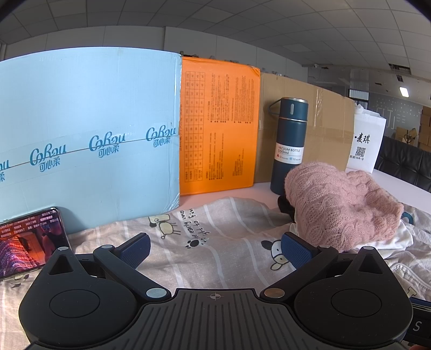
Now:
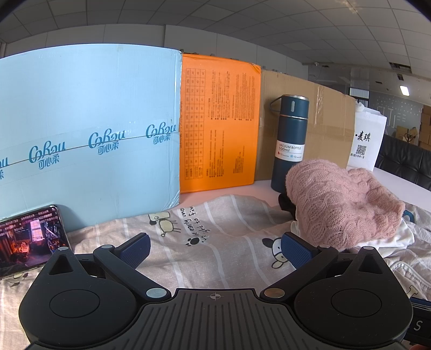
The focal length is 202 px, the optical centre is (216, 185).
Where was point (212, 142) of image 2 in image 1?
[212, 145]
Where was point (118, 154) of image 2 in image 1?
[118, 157]
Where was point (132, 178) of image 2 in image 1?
[133, 181]
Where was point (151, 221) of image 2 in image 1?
[151, 223]
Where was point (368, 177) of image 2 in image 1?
[367, 180]
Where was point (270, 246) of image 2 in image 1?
[269, 248]
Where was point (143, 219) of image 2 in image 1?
[143, 221]
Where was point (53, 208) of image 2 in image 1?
[54, 210]
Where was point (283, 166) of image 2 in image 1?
[283, 169]
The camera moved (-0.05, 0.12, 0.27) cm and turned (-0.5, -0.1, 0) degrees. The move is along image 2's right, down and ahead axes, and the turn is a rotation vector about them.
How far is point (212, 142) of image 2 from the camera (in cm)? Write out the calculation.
In image 1: (212, 145)
Lens distortion: small
With the camera's turn undone = (212, 145) rotated by (0.5, 0.1, 0) degrees = (212, 143)
Parallax in y = 143 - 142 = 1 px, too small to triangulate
Depth ≈ 40.3 cm
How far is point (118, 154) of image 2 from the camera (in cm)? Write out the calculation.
In image 1: (118, 157)
Lens distortion: too large to triangulate
Depth ≈ 25.3 cm
